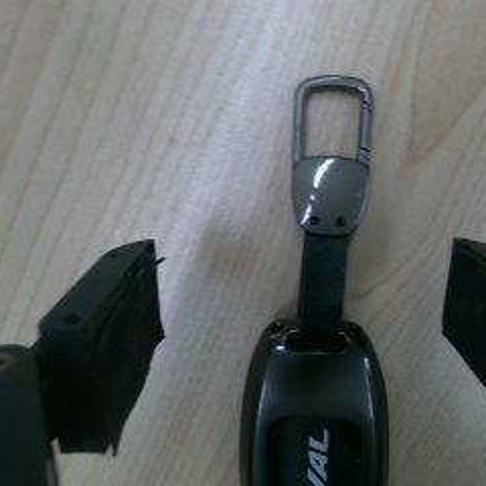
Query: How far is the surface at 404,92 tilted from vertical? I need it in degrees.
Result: 90°
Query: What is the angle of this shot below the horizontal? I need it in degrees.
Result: 80°
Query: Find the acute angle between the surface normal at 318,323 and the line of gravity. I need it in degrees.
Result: 5°
